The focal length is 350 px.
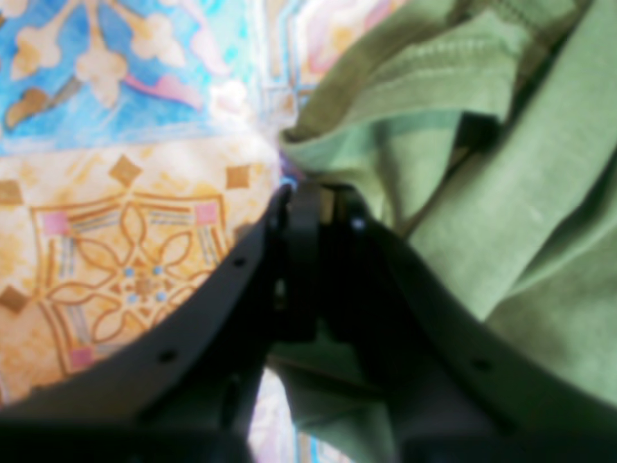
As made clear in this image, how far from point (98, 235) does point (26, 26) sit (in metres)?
0.064

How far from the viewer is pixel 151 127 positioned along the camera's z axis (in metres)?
0.113

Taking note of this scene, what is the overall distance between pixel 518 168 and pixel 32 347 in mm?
177

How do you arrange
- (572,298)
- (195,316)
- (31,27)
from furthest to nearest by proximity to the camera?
(572,298) > (31,27) > (195,316)

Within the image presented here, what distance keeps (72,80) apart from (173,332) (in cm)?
9.1

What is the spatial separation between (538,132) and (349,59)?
6.9 centimetres

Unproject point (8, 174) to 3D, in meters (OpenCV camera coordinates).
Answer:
(-0.093, -0.018, 0.111)

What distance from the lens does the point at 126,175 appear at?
0.379 ft

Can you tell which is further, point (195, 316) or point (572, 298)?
point (572, 298)

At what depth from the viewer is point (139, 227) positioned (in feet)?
0.391

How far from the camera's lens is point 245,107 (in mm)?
115

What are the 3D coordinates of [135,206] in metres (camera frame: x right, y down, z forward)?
(-0.057, -0.008, 0.118)

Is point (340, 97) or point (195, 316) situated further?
point (340, 97)

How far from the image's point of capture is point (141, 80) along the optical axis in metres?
0.110

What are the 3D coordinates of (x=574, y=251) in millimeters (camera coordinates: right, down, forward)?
(102, 7, 131)

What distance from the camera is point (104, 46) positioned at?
0.107 meters

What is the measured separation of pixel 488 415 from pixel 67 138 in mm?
130

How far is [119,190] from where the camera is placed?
11.6cm

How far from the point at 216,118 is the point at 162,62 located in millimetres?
22

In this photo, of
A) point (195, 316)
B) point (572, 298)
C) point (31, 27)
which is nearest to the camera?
point (195, 316)

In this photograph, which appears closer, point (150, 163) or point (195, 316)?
point (195, 316)

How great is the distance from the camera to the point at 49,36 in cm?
10.5

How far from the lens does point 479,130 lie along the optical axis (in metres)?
0.120
